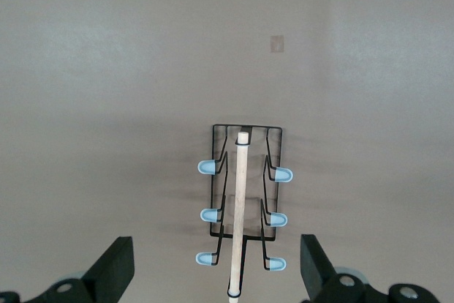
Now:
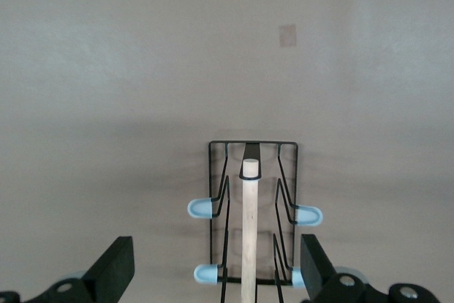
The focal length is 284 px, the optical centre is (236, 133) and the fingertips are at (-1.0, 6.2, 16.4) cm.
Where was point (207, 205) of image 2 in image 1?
[212, 165]
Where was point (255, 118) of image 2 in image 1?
[250, 108]
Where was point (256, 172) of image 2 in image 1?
[246, 140]
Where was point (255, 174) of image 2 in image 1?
[246, 141]
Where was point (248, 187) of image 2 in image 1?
[241, 151]
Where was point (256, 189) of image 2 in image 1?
[246, 152]
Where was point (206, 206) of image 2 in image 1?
[211, 166]
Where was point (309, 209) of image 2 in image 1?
[284, 170]
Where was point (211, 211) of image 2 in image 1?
[214, 169]
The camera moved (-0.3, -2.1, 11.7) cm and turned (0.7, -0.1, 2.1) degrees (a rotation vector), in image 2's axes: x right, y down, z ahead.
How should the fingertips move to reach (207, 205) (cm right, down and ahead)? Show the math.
Match in image 1: (212, 165)
Lens distortion: small
Corrected for the turn = (212, 165) rotated by (-0.7, 0.1, -2.1) degrees = (214, 169)
Shift in y = 169 - 205 = -36 px
Pixels from centre = 169 - 133 = 36 px
Depth = (focal length · move down - pixels from centre · move ahead) / shift = (284 · (-2.1) - 36 · 11.7) / (-36) = (-596.4 - 421.2) / (-36) = -1017.6 / (-36) = 28.3 cm
Right of the camera = (x - centre x) · depth / focal length = (207 - 236) · 28.3 / 284 = -2.9 cm
Down from the camera = (y - centre y) · depth / focal length = (205 - 133) · 28.3 / 284 = 7.2 cm
Offset = (right, down, depth) - fingertips = (-2.9, 7.2, 28.3) - (-1.0, 6.2, 16.4) = (-1.9, 1.0, 11.9) cm
Between the fingers? no
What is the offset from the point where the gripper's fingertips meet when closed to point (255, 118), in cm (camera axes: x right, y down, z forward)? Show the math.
Match in image 1: (250, 108)
Lens distortion: small
Corrected for the turn = (250, 108) rotated by (-0.7, 0.1, -2.1) degrees = (250, 111)
Shift in y = 111 - 118 = -7 px, too small to triangulate
Depth by eye ≈ 41.7 cm
Right of the camera = (x - centre x) · depth / focal length = (255 - 236) · 41.7 / 284 = 2.8 cm
Down from the camera = (y - centre y) · depth / focal length = (118 - 133) · 41.7 / 284 = -2.2 cm
Offset = (right, down, depth) - fingertips = (2.8, -2.2, 41.7) - (-1.0, 6.2, 16.4) = (3.8, -8.4, 25.3) cm
Between the fingers? no
